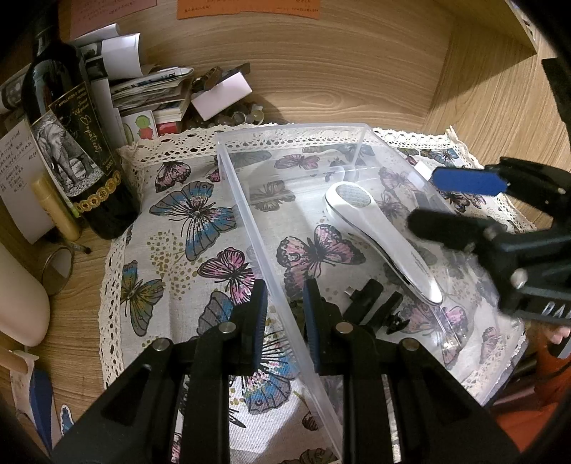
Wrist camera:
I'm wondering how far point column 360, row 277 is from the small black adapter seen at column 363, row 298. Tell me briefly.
About 0.025 metres apart.
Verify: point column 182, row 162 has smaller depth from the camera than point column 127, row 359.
No.
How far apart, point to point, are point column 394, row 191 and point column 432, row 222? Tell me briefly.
About 0.125 metres.
